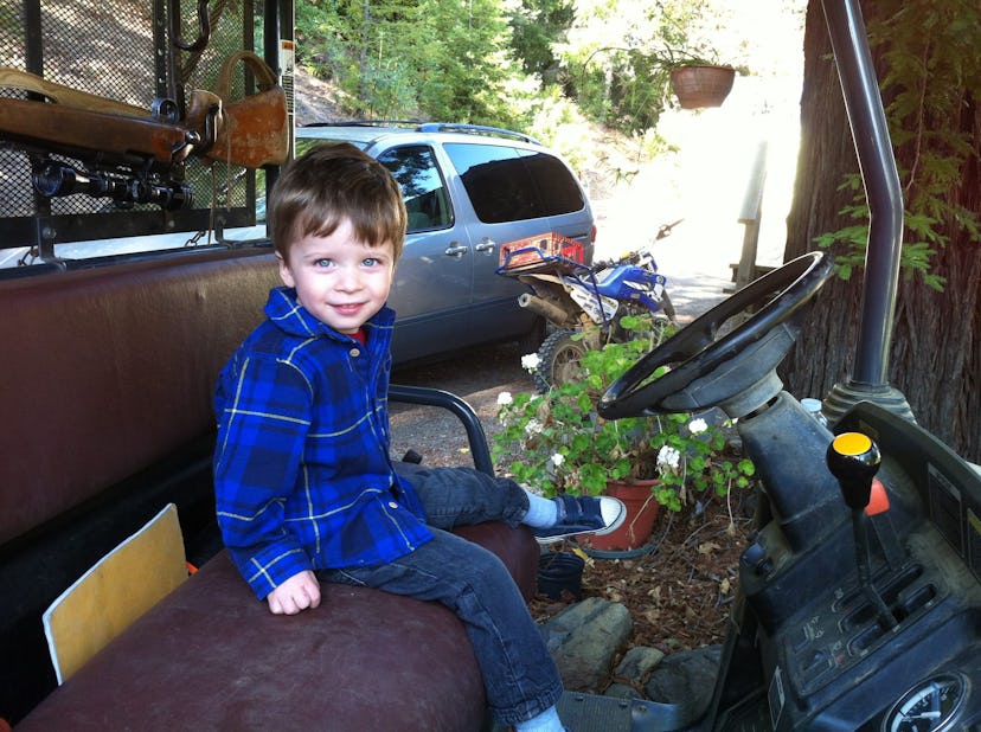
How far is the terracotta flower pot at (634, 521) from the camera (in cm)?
343.8
